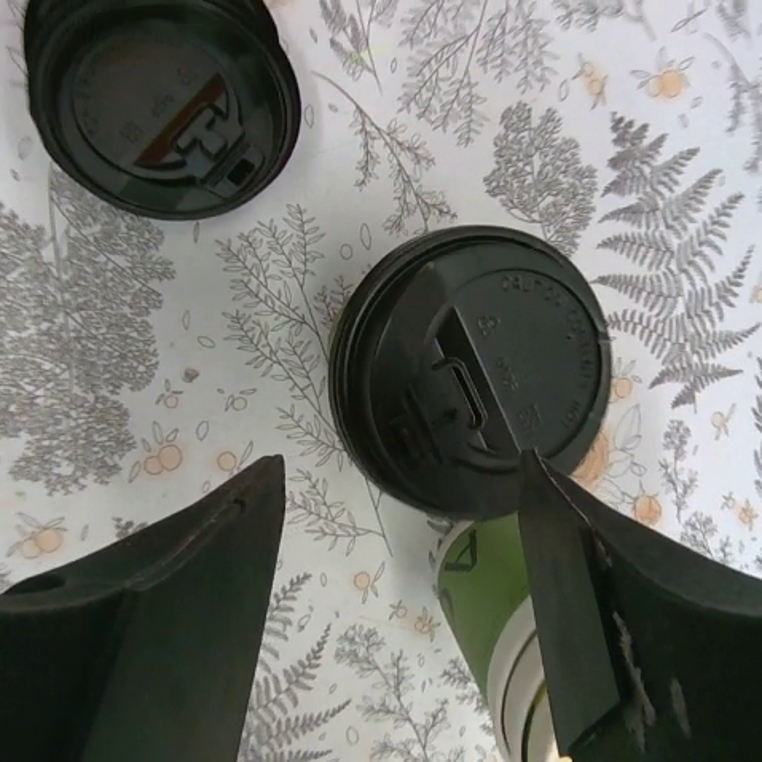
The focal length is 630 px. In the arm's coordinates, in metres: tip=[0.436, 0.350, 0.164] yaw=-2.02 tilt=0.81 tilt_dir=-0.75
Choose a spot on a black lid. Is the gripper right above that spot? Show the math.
Black lid: pixel (168, 102)
Where the gripper would land: (377, 451)
Offset right in the image ~ -0.056 m
Offset up in the image ~ 0.117 m
Image right, in the arm's axes = (cos(yaw), sin(yaw)) = (cos(-2.02), sin(-2.02)) = (-0.434, -0.901)
Image up, in the arm's axes = (-sin(yaw), cos(yaw)) = (0.901, -0.434)
Move = offset right * image right + offset up * image up = -0.056 * (-0.434, -0.901) + 0.117 * (0.901, -0.434) = (0.130, 0.000) m
Goal = tip + move = (0.436, 0.350) + (0.130, 0.000) = (0.566, 0.350) m
Distance to move = sqrt(0.130**2 + 0.000**2) = 0.130 m
Lined up (within 0.02 m)? 0.130 >= 0.02, so no
